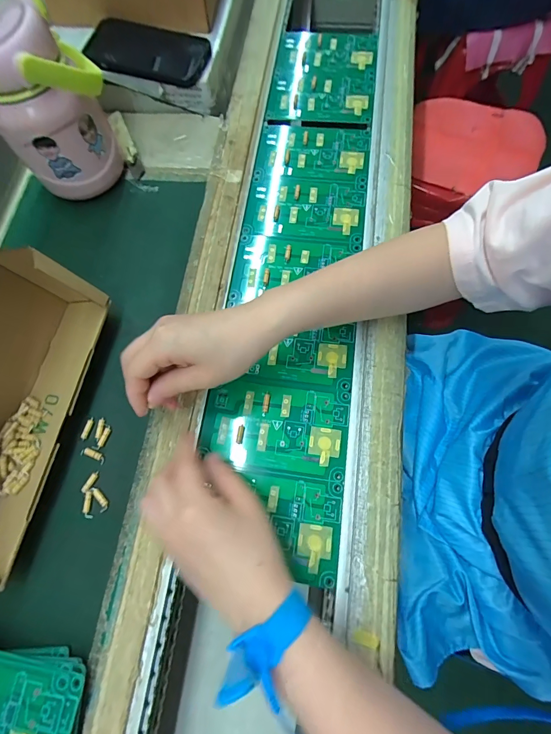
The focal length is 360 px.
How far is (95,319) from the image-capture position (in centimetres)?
34.4

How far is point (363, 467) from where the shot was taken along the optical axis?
1.041ft

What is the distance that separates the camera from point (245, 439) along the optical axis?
0.34m

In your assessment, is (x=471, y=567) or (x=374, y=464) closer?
(x=374, y=464)

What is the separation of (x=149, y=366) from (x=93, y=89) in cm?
29.8

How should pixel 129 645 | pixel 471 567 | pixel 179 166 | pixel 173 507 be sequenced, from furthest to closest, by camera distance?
1. pixel 179 166
2. pixel 471 567
3. pixel 129 645
4. pixel 173 507

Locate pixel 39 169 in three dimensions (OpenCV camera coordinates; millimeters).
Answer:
(-246, -206, 377)

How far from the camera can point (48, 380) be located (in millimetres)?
342

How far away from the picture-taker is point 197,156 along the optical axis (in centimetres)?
43.8

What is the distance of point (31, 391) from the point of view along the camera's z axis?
345mm

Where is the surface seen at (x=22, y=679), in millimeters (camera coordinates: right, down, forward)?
(-184, 228, 263)

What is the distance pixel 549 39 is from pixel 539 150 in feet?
1.22

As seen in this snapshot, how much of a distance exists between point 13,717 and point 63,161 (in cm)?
47.7

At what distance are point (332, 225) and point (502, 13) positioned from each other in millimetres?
868

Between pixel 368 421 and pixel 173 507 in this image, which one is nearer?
pixel 173 507

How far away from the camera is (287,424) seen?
34.3 centimetres

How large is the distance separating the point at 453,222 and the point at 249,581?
32.8cm

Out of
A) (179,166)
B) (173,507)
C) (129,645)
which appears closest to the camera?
(173,507)

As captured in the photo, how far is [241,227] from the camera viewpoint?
0.41 meters

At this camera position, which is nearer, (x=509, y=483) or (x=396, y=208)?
(x=509, y=483)

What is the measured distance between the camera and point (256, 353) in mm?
287

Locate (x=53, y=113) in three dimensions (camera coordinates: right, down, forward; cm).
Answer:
(-20.5, -23.4, 33.3)

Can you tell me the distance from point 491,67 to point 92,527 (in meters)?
1.26
